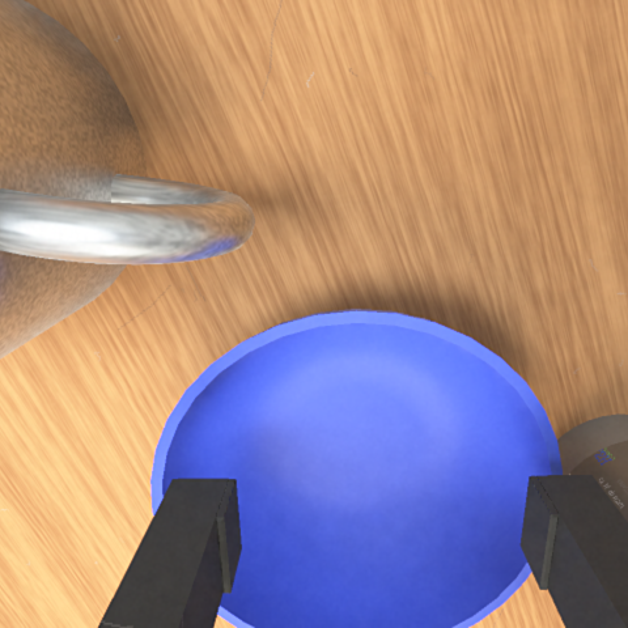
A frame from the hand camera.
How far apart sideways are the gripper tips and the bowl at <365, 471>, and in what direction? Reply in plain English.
0.1 inches left or so.
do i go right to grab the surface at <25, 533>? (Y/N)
N
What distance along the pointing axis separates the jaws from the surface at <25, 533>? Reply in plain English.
Approximately 1.6 inches.
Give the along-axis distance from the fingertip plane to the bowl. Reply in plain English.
1.5 inches in the pointing direction.
